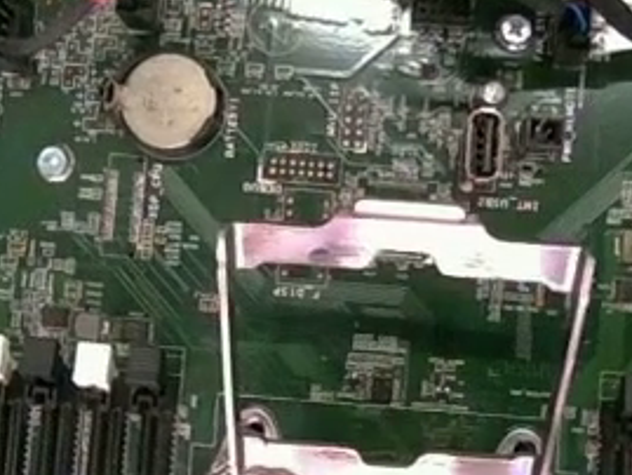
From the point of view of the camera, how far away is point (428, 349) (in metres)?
0.193

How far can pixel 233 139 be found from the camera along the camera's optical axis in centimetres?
19.9

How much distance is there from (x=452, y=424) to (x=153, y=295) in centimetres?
6.8

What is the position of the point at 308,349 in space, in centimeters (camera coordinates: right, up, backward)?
(-0.1, -2.3, -19.4)

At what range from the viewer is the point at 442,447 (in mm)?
191

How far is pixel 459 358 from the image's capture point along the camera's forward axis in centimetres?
19.2

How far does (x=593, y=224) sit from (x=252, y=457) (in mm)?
85

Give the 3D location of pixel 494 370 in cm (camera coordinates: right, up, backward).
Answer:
(3.7, -2.8, -19.1)

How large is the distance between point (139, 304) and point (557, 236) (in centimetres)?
8.8

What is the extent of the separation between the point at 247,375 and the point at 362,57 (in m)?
0.071

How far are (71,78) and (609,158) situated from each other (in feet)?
0.378

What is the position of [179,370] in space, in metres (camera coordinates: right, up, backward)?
(-0.028, -0.028, -0.196)

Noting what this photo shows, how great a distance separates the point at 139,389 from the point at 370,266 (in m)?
0.052

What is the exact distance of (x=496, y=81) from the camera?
196mm

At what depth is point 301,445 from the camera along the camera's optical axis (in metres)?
0.188

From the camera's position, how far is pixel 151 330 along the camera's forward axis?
197 mm

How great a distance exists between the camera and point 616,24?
17.5 centimetres

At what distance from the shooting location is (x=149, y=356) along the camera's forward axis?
7.04 inches
